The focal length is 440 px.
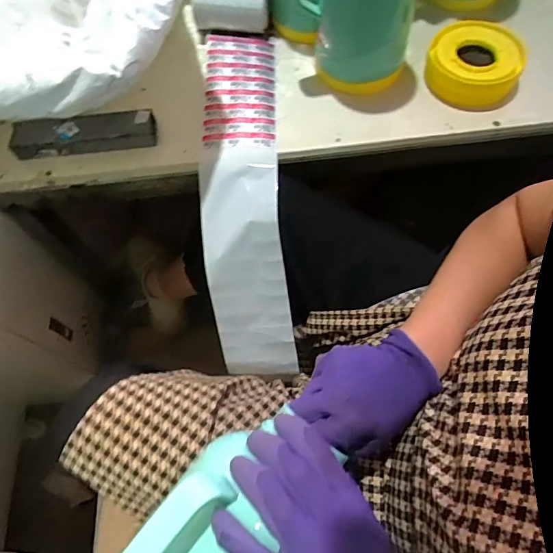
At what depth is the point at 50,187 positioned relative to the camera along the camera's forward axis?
61.9 cm

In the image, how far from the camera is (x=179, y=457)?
42.1 centimetres

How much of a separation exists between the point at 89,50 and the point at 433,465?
1.686 feet

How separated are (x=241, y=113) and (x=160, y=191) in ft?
0.546

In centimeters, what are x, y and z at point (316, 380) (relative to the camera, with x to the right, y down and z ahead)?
(3.5, 9.1, 38.2)

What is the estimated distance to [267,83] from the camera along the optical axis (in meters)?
0.663

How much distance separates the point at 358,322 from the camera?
55.2cm

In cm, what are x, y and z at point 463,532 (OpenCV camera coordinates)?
(10.9, 15.0, 25.6)

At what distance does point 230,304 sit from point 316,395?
11.15 inches

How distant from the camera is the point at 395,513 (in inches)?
14.81

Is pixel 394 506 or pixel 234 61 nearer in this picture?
pixel 394 506

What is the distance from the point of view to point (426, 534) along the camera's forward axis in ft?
1.021

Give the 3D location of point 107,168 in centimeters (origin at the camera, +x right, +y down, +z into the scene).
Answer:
(-23.9, -15.2, 61.6)

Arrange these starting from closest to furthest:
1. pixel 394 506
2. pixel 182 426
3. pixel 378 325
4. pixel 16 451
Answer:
1. pixel 394 506
2. pixel 182 426
3. pixel 378 325
4. pixel 16 451

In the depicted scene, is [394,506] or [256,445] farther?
[394,506]

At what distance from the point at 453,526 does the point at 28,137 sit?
2.155ft

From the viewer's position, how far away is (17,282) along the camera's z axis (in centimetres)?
75.5

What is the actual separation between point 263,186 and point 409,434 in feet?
1.172

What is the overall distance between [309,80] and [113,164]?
0.315m

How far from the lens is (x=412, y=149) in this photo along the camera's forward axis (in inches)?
24.69

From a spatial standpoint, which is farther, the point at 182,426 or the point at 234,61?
the point at 234,61

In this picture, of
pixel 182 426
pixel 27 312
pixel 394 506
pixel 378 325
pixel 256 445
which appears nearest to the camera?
pixel 256 445

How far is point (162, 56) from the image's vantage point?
2.234 ft
